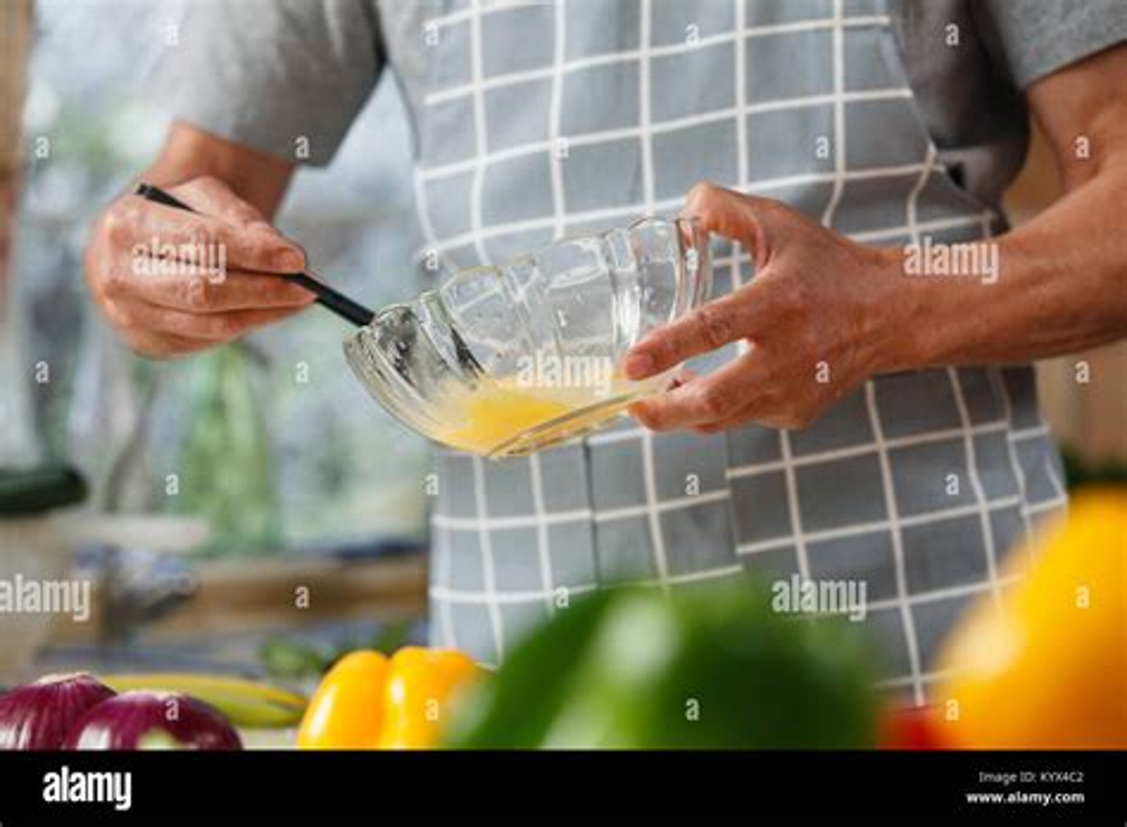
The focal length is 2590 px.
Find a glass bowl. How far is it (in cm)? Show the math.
Pixel: (531, 338)
Endpoints: (379, 400), (707, 262)
Apparent span = sqrt((707 - 379)**2 + (400 - 262)**2) = 356 px
Real span ~ 18.0 cm
Depth = focal length * real span / apparent span = 2590 * 18.0 / 356 = 131.0 cm
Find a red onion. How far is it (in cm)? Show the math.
Pixel: (153, 723)
Endpoints: (74, 723), (229, 726)
Apparent span = sqrt((229 - 74)**2 + (726 - 723)**2) = 155 px
Real span ~ 6.8 cm
Depth = focal length * real span / apparent span = 2590 * 6.8 / 155 = 113.6 cm
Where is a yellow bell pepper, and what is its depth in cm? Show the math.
Pixel: (386, 699)
Endpoints: (298, 730), (479, 668)
Apparent span = sqrt((479 - 298)**2 + (730 - 668)**2) = 191 px
Real span ~ 8.8 cm
Depth = focal length * real span / apparent span = 2590 * 8.8 / 191 = 119.3 cm
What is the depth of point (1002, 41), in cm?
151.5
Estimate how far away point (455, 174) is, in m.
1.614
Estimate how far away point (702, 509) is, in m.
1.571
